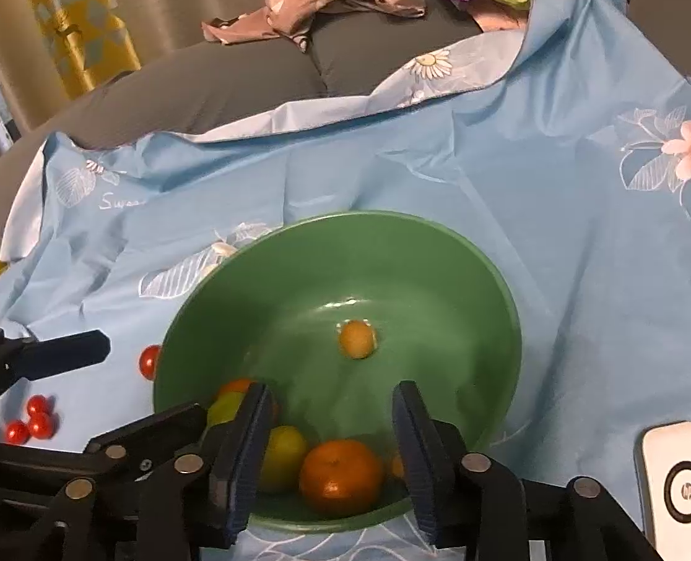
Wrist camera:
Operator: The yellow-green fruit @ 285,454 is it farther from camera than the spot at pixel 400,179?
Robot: No
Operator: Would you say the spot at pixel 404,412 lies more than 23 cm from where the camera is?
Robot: No
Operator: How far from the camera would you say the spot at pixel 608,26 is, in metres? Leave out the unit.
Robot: 0.379
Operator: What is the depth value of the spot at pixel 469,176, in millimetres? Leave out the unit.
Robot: 414
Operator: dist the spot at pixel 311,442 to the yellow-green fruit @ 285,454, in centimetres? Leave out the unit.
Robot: 3.1
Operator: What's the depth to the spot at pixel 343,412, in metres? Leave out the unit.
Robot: 0.240
